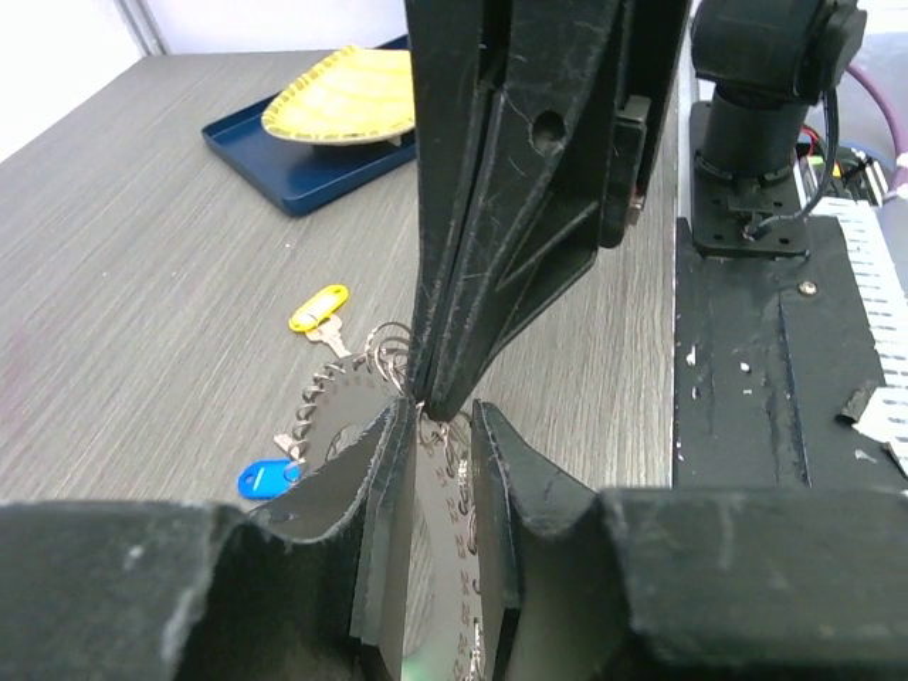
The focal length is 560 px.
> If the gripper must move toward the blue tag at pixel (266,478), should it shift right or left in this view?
left
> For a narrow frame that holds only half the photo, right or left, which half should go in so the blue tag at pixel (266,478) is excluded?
right
